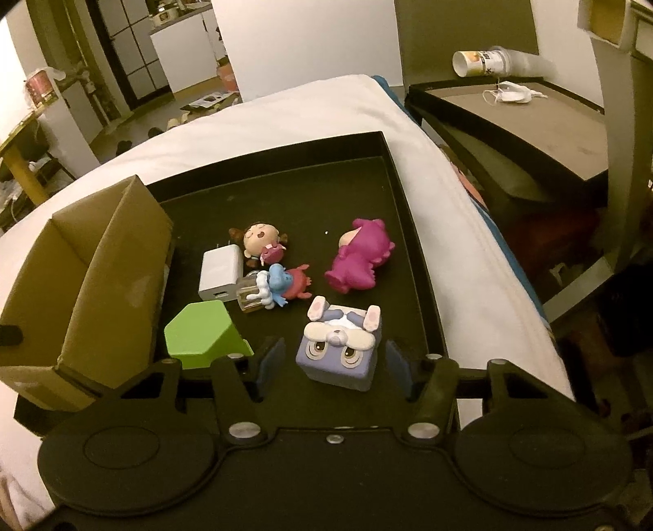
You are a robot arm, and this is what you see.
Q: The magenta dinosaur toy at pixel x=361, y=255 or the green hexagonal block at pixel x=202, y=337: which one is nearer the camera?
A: the green hexagonal block
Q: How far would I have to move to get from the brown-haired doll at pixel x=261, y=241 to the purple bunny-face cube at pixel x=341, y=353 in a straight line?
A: 12.7 cm
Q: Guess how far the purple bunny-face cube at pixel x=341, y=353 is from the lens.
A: 16.6 cm
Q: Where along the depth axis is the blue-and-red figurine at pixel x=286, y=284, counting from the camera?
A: 22.8 cm
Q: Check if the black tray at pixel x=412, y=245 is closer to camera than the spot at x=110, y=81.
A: yes
